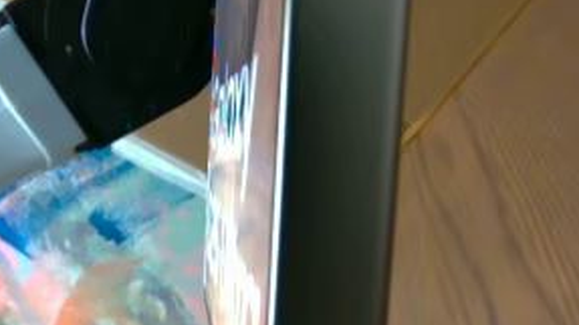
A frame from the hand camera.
[request] What's the distance between pixel (11, 214) and pixel (483, 120)?
a: 445 mm
b: 1439 mm
c: 658 mm
d: 973 mm
[reply] c
[request] Depth of pixel (43, 287) from the viewer?
a: 213 mm
b: 987 mm
c: 459 mm
[reply] b
[request] Do you think pixel (174, 198) or pixel (83, 41) is closer to the camera?
a: pixel (83, 41)
b: pixel (174, 198)
[reply] a
[request] How far into the scene is pixel (57, 75), counting from the camera?
a: 151 mm
b: 219 mm
[reply] b
[request] How far away does pixel (11, 214) sit from the point where this was shot?
a: 924 mm
b: 645 mm
[reply] a
[request] Please report how much more distance separates the camera from pixel (483, 120) than from pixel (208, 11).
a: 280 mm
b: 476 mm
[reply] b
